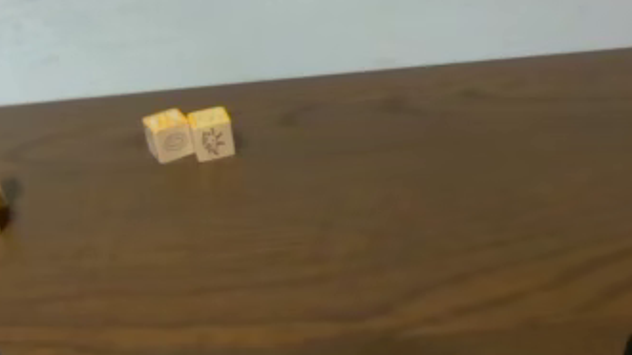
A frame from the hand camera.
**Who's closer to the camera, the spot at x=56, y=306 or the spot at x=153, y=23?**
the spot at x=56, y=306

**How far away from the viewer does the spot at x=60, y=8 sit?**
about 0.551 m

**Does the spot at x=94, y=346 appear closer to the camera than the spot at x=466, y=37 in this picture? True or false?**
true

**What's the depth of the spot at x=37, y=199 in this frame?**
about 0.452 m

**How far back from the lens is the spot at x=503, y=283?**
about 0.348 m

**Checking: how far is the spot at x=466, y=37 from the spot at x=153, y=23?**
about 0.292 m

